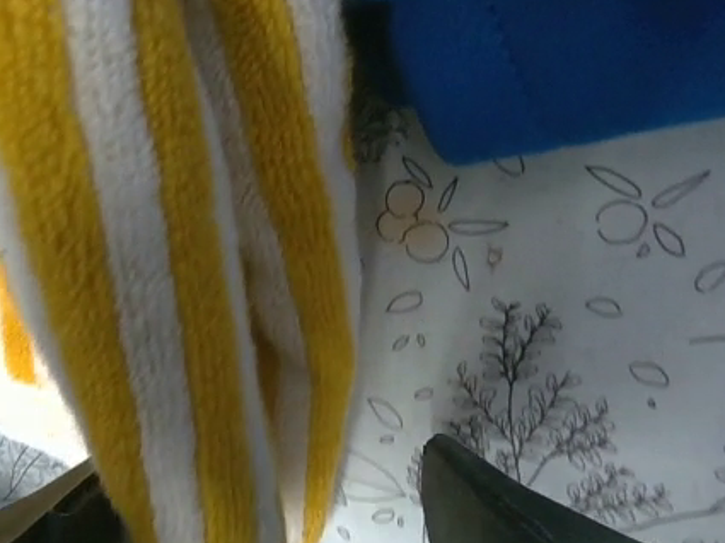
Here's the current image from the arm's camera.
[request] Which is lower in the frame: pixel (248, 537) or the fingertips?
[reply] pixel (248, 537)
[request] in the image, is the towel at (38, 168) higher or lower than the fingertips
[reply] higher
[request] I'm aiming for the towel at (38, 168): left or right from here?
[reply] left
